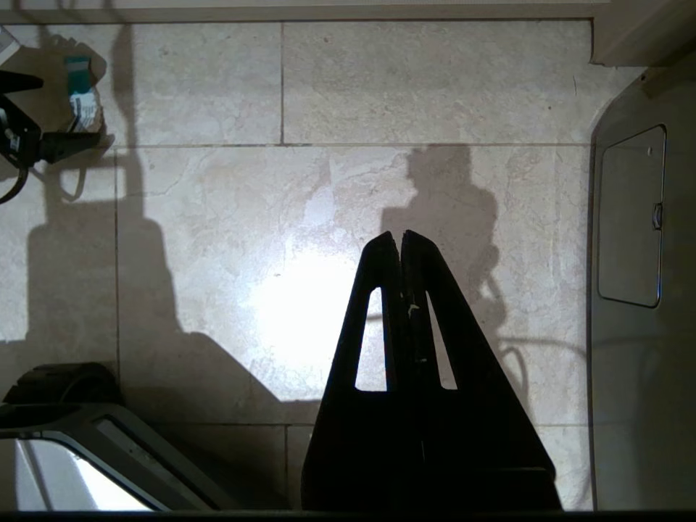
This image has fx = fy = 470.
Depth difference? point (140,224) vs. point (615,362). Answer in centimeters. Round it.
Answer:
About 8 cm.
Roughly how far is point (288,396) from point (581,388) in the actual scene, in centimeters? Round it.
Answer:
About 35 cm.
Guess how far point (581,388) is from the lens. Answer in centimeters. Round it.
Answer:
About 55 cm.
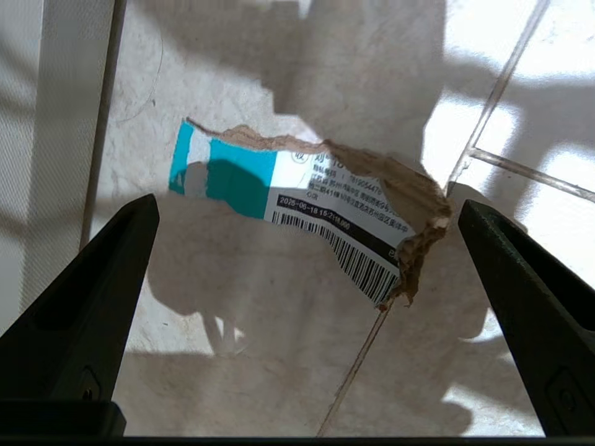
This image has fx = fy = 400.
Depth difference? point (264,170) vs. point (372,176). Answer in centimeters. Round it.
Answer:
About 2 cm.
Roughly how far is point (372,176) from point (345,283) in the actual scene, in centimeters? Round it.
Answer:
About 5 cm.
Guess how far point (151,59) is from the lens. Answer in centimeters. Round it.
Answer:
About 16 cm.
